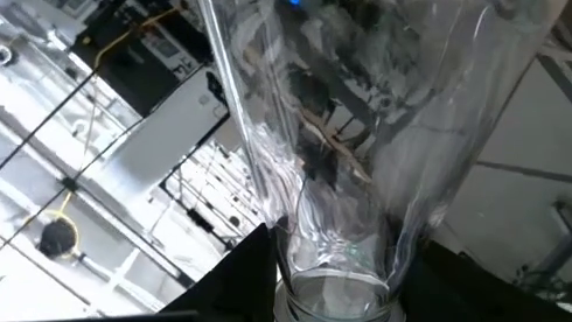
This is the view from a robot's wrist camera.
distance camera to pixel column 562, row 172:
77.8 inches
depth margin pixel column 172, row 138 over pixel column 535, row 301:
121.5 inches
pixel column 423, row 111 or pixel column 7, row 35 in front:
pixel column 423, row 111
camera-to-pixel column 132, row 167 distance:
121.5 inches
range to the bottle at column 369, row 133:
3.8 inches
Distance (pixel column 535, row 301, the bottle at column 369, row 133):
2.0 inches
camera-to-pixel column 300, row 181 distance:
3.8 inches
